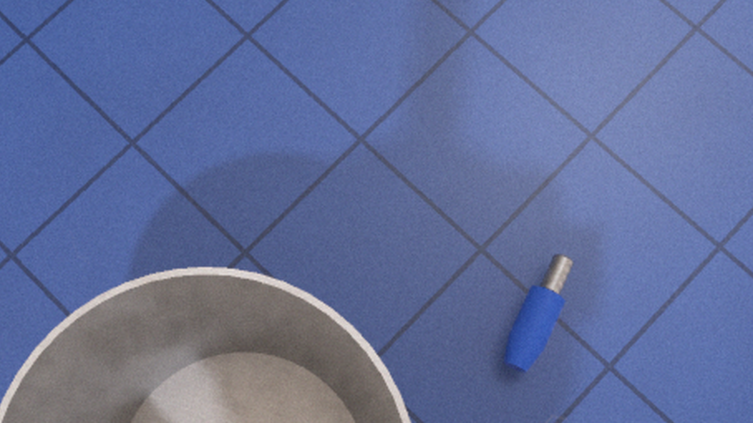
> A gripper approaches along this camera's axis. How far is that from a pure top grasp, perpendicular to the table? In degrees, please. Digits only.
16
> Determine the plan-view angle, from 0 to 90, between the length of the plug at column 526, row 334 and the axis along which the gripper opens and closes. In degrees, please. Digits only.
64
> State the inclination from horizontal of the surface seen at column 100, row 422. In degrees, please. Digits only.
83
